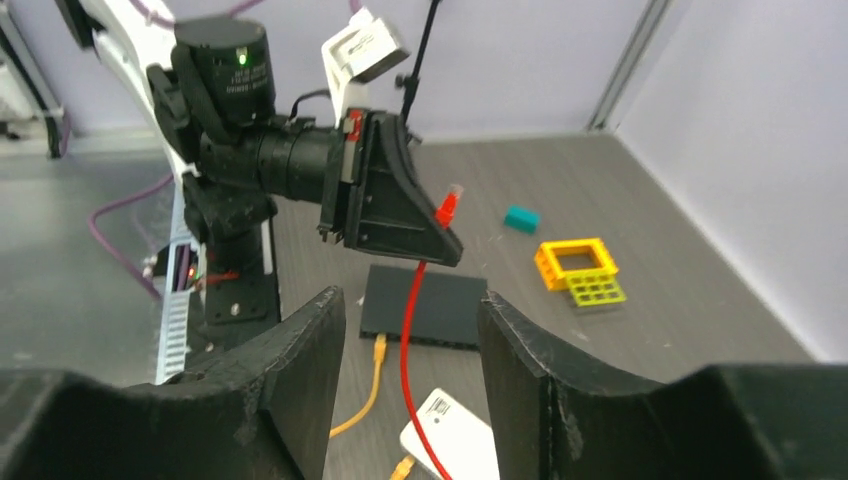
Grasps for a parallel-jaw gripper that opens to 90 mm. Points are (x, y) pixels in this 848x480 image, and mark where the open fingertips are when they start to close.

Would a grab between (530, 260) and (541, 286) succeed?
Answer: No

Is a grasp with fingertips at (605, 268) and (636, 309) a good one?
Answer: No

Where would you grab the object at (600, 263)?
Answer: [[578, 265], [615, 313]]

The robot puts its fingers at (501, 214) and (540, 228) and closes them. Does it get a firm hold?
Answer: Yes

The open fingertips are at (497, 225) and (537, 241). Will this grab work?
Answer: No

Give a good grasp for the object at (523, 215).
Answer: [[503, 214], [537, 233]]

